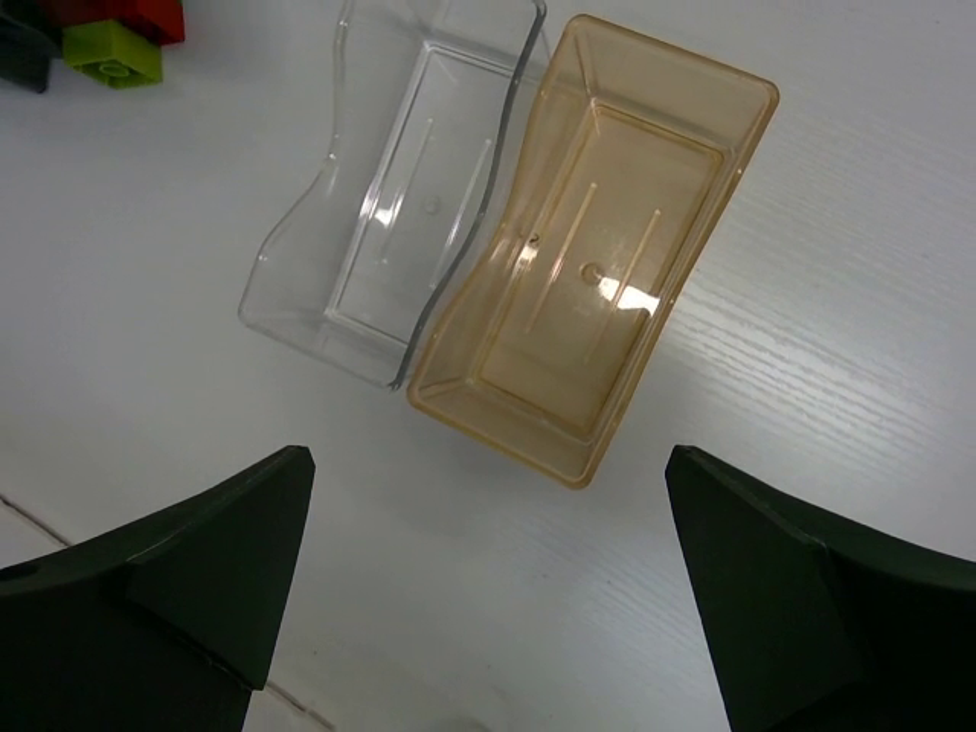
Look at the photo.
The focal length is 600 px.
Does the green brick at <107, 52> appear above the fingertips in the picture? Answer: yes
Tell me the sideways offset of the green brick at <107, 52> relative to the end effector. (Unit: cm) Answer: 19 cm left
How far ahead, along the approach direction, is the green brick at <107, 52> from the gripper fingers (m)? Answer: 0.23 m
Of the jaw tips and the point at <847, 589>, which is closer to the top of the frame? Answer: the jaw tips
